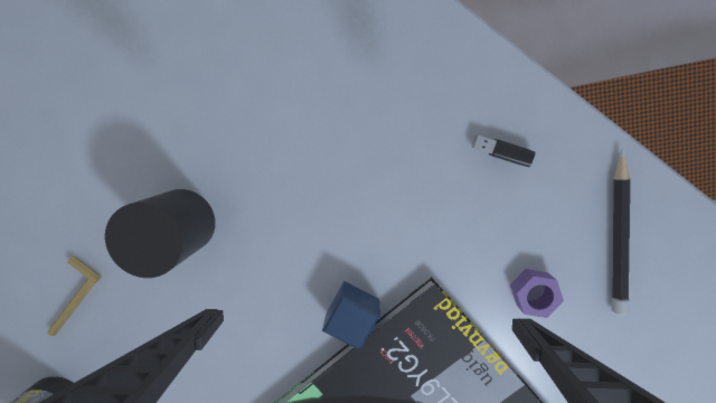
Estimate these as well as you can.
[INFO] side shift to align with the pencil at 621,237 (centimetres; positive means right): 16
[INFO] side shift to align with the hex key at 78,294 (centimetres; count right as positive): -19
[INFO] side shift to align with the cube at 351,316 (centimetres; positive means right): -1
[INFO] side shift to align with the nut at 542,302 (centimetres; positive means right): 11
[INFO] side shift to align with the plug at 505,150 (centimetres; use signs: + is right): 8
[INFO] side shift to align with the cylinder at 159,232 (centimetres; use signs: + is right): -11
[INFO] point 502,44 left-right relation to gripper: right
